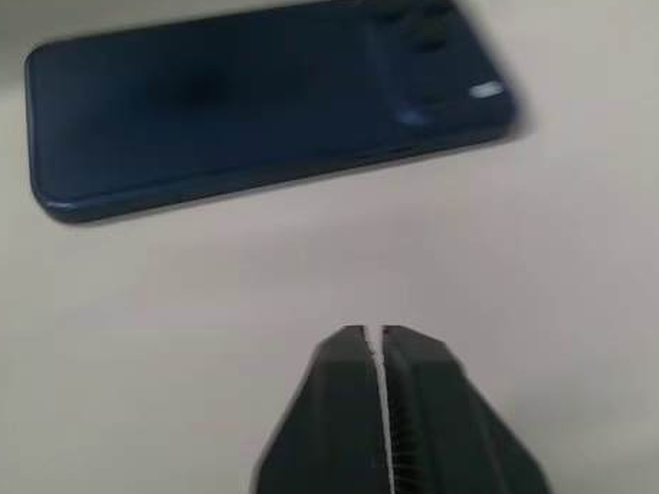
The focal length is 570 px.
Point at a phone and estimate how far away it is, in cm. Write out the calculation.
Location: (354, 72)
Endpoints: (29, 138), (490, 57)
Span in the image = sqrt((490 - 29)**2 + (138 - 57)**2) = 468 px
True span ~ 15.6 cm
Depth = focal length * true span / span in the image = 570 * 15.6 / 468 = 19.0 cm
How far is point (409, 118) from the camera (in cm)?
18.3
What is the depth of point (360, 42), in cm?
19.7
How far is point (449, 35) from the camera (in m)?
0.201
